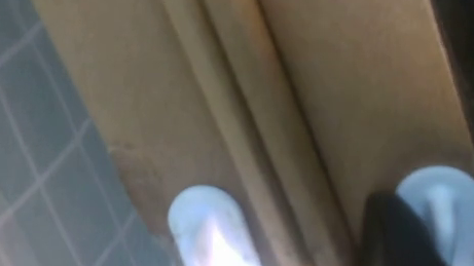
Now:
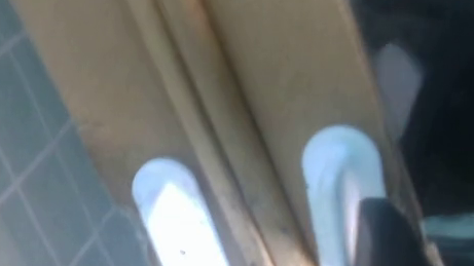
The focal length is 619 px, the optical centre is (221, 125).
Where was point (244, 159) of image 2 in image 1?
[304, 197]
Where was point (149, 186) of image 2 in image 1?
[188, 216]
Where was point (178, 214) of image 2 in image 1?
[221, 253]
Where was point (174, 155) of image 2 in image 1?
[217, 183]
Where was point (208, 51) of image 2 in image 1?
[267, 68]
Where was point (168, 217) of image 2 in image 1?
[209, 256]
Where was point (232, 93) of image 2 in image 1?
[295, 119]
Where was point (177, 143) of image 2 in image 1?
[223, 171]
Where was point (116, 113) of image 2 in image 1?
[152, 132]
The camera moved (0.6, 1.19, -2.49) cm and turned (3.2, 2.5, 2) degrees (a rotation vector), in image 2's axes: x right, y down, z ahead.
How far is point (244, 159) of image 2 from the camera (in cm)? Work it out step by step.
Same point in image 1: (304, 197)
Lens distortion: small
With the camera's turn undone = (304, 197) rotated by (-3.2, -2.5, -2) degrees = (280, 229)
Parallax in y = 229 - 159 = 70 px
Pixels from centre = 229 - 125 = 104 px
Depth = (focal length × move down - pixels from centre × move ahead) / parallax = (619 × 1.19 - 104 × (-2.49)) / 70 = (736.61 - (-258.96)) / 70 = 995.57 / 70 = 14.2 cm
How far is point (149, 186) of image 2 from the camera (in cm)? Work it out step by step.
Same point in image 1: (188, 216)
Lens distortion: small
With the camera's turn undone = (188, 216) rotated by (-3.2, -2.5, -2) degrees = (164, 254)
Parallax in y = 254 - 186 = 68 px
Pixels from centre = 254 - 125 = 129 px
Depth = (focal length × move down - pixels from centre × move ahead) / parallax = (619 × 1.19 - 129 × (-2.49)) / 68 = (736.61 - (-321.21)) / 68 = 1057.82 / 68 = 15.6 cm
